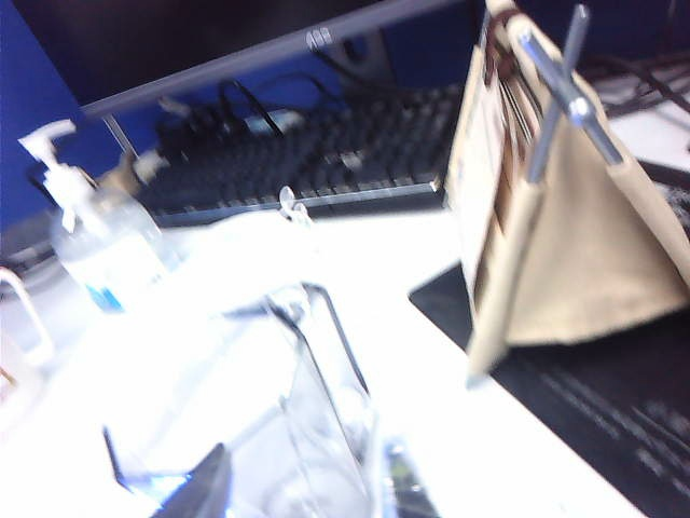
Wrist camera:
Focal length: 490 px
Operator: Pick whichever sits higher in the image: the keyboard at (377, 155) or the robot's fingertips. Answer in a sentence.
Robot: The keyboard at (377, 155) is higher in the image.
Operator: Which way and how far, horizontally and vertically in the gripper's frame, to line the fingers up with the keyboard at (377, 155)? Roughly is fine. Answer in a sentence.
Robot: The alignment correction needed for the keyboard at (377, 155) in the gripper's frame is 0.03 metres right and 0.07 metres down.
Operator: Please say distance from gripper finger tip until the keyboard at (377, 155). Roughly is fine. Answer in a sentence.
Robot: Measured from the fingertips, the keyboard at (377, 155) is 0.37 metres away.
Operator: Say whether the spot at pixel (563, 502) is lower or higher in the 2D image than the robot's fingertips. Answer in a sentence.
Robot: In the 2D image, the spot at pixel (563, 502) appears lower than the robot's fingertips.
